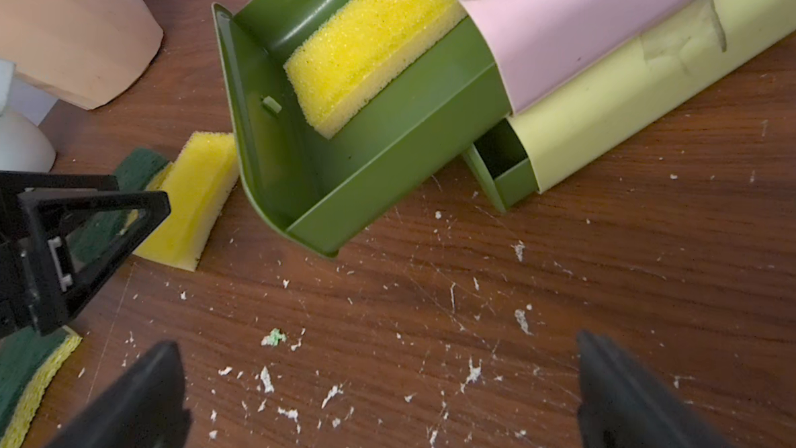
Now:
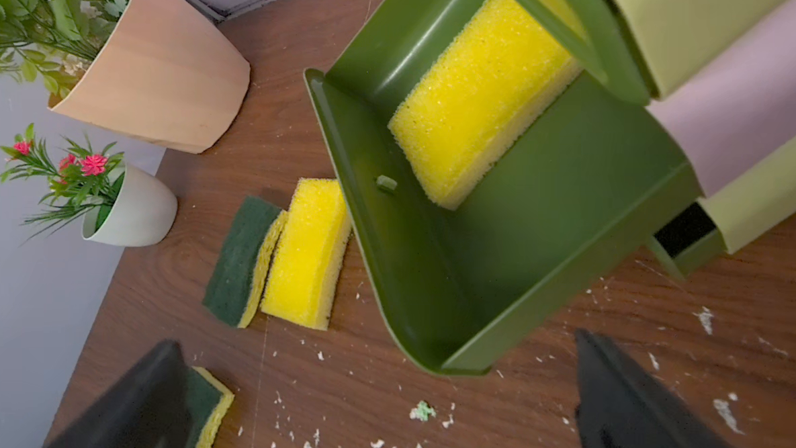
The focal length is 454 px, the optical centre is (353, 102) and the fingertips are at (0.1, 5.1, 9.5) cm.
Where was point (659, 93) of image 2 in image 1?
out of view
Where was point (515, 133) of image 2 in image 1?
[389, 76]
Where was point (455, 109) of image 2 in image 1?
[342, 51]
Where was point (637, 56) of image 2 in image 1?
out of view
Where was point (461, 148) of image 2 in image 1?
[341, 80]
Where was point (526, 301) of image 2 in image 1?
[365, 171]
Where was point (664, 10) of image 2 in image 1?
out of view
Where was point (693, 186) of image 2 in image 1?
[501, 90]
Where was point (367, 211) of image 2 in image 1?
[251, 131]
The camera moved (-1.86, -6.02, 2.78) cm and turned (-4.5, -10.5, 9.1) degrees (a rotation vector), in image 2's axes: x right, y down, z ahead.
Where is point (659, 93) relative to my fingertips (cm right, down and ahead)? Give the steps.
Match in image 1: out of view, so can't triangulate
Depth by eye ≈ 11.5 cm
Right of the camera = (x − centre x) × depth / focal length = (659 − 353) × 11.5 / 454 = 7.8 cm
Down from the camera = (y − centre y) × depth / focal length = (93 − 102) × 11.5 / 454 = -0.2 cm
Offset = (right, down, depth) − fingertips = (7.8, -0.2, 11.5) − (0.1, 5.1, 9.5) = (7.7, -5.3, 2.0) cm
Between the fingers? no
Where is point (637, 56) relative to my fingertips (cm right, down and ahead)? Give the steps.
Match in image 1: out of view, so can't triangulate
Depth by eye ≈ 10.4 cm
Right of the camera = (x − centre x) × depth / focal length = (637 − 353) × 10.4 / 454 = 6.5 cm
Down from the camera = (y − centre y) × depth / focal length = (56 − 102) × 10.4 / 454 = -1.1 cm
Offset = (right, down, depth) − fingertips = (6.5, -1.1, 10.4) − (0.1, 5.1, 9.5) = (6.4, -6.2, 0.9) cm
Between the fingers? no
